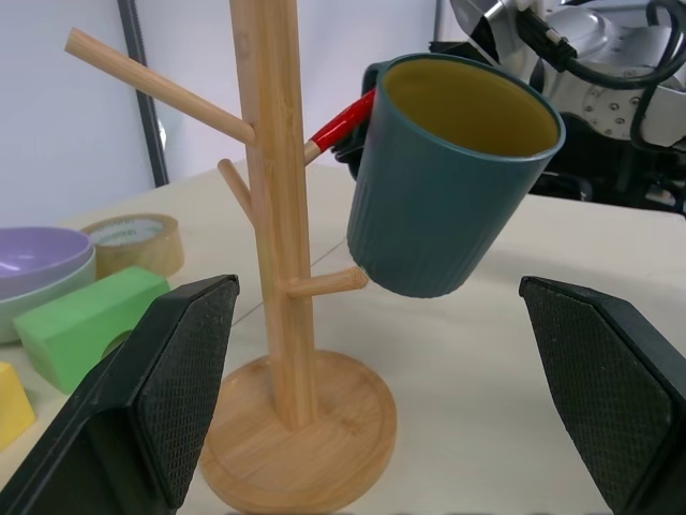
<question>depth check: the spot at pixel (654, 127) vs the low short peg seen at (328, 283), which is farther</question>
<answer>spot at pixel (654, 127)</answer>
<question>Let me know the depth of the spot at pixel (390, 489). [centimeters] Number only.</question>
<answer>23.2</answer>
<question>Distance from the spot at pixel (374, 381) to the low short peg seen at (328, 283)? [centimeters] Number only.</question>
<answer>12.8</answer>
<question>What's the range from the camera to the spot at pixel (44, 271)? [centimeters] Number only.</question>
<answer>32.6</answer>
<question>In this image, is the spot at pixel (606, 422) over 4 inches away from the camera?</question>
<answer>No</answer>
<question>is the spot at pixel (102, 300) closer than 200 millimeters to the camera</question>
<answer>No</answer>
